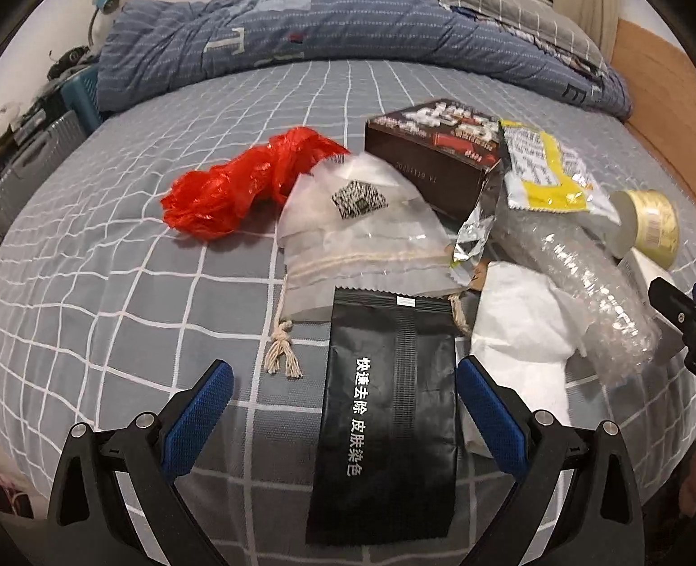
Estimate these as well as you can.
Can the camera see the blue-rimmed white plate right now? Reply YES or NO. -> NO
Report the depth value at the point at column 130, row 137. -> Close to 0.364 m.
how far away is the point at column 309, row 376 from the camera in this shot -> The depth is 0.125 m.
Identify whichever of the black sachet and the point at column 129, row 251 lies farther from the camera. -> The point at column 129, row 251 is farther.
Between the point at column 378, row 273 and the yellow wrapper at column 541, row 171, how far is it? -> approx 0.132 m
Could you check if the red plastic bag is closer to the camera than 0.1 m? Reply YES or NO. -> NO
